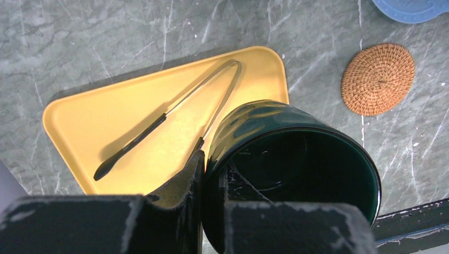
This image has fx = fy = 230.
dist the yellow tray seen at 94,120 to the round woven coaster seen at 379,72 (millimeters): 379
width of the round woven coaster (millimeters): 100
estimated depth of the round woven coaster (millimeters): 299
